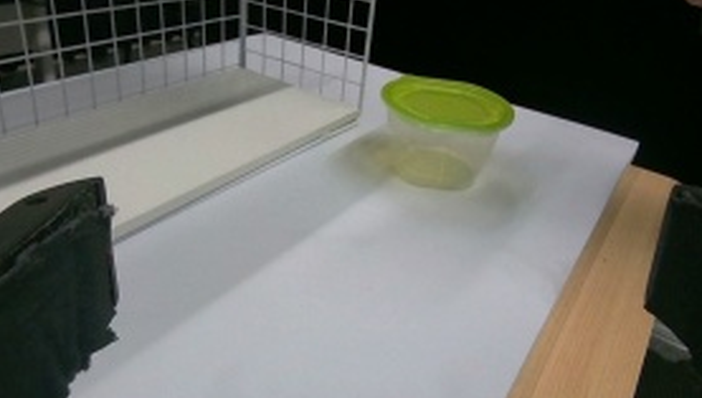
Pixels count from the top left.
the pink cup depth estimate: not in frame
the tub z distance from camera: 39 cm
